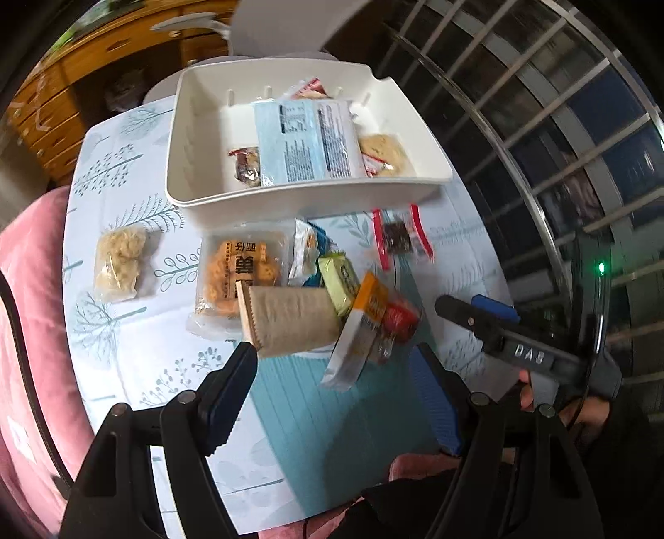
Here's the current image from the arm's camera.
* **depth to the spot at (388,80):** 31.3 centimeters
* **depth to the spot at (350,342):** 23.8 centimeters
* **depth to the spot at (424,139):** 29.7 centimeters
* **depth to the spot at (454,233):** 36.6 centimeters
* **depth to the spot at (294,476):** 22.1 centimeters
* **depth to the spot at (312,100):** 26.7 centimeters
